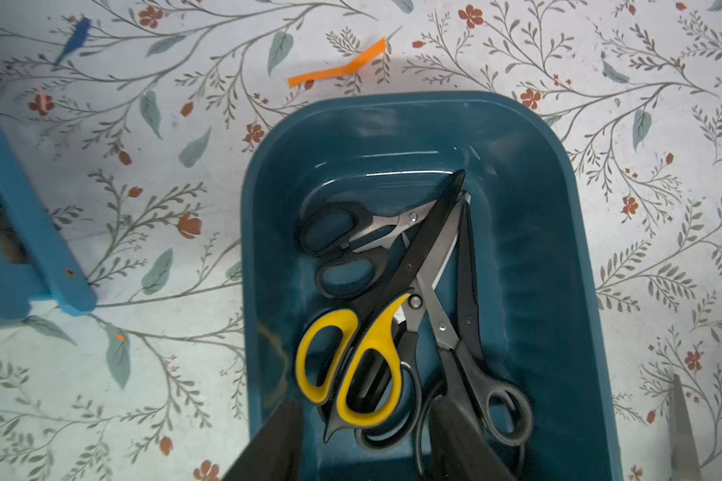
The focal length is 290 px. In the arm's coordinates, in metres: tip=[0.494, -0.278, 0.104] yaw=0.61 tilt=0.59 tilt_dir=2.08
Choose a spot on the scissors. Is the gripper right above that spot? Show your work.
Scissors: at (337, 255)
Going straight down, the gripper lands at: (367, 355)
Error right in the image ~ -0.020 m
Error up in the image ~ 0.060 m
Image right, in the arm's axes = (cos(yaw), sin(yaw)) = (cos(0.61), sin(0.61)) = (0.820, 0.573)
Image up, in the arm's axes = (-sin(yaw), cos(yaw)) = (-0.573, 0.820)
Move = error right * image right + error up * image up = -0.020 * (0.820, 0.573) + 0.060 * (-0.573, 0.820) = (-0.051, 0.038) m
Target = tip + move = (0.494, -0.278) + (-0.051, 0.038) = (0.443, -0.240) m
Distance to move = sqrt((-0.051)**2 + 0.038**2) = 0.064 m
Lined up (within 0.02 m)? 0.064 >= 0.02, so no
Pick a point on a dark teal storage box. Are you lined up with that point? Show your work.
Dark teal storage box: at (374, 151)
Going straight down, the gripper lands at: (367, 355)
Error right in the image ~ 0.004 m
Error up in the image ~ 0.124 m
Image right, in the arm's axes = (cos(yaw), sin(yaw)) = (cos(0.61), sin(0.61)) = (0.820, 0.573)
Image up, in the arm's axes = (-sin(yaw), cos(yaw)) = (-0.573, 0.820)
Move = error right * image right + error up * image up = 0.004 * (0.820, 0.573) + 0.124 * (-0.573, 0.820) = (-0.068, 0.104) m
Target = tip + move = (0.494, -0.278) + (-0.068, 0.104) = (0.426, -0.174) m
Distance to move = sqrt((-0.068)**2 + 0.104**2) = 0.124 m
Lined up (within 0.02 m)? 0.124 >= 0.02, so no
